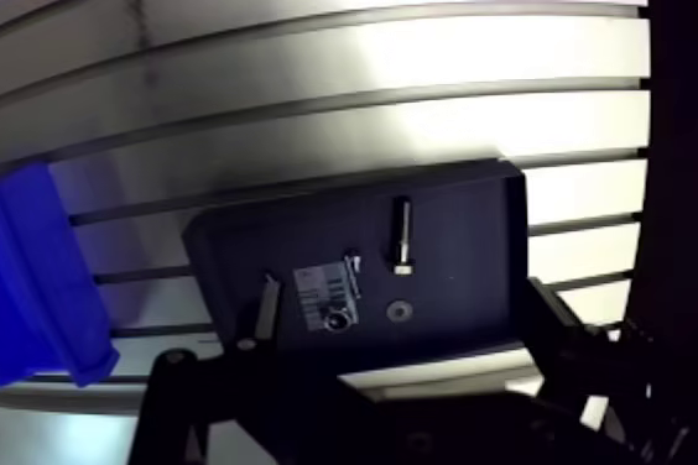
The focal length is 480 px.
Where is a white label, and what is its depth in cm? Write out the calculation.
Location: (321, 293)
Endpoints: (300, 301), (350, 290)
Size in the image = √((350 - 300)² + (301 - 290)²) = 51 px
True size ≈ 3.5 cm
Depth = focal length · true size / size in the image = 480 · 3.5 / 51 = 32.9 cm
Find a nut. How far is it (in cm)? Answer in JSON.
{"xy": [339, 319], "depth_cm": 32.6}
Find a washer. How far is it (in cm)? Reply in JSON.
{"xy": [397, 309], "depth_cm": 32.6}
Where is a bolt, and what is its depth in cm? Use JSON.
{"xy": [401, 236], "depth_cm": 29.1}
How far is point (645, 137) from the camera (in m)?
0.271
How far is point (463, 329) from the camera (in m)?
0.331
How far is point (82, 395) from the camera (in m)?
0.392
